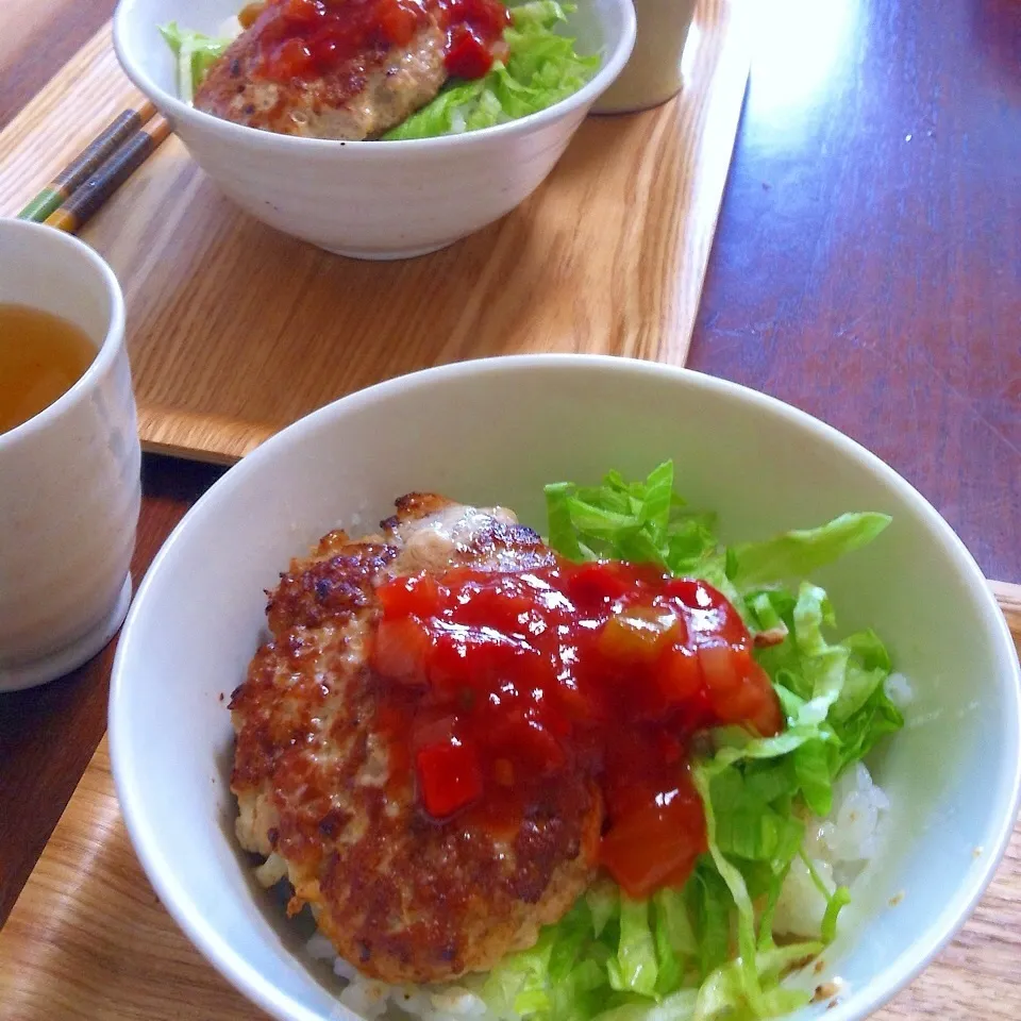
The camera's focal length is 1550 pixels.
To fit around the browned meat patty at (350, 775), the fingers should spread 0.088 m.
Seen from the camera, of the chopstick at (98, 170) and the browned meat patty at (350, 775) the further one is the chopstick.
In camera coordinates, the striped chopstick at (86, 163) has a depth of 0.472 m.
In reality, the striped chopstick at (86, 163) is 0.007 m wide.
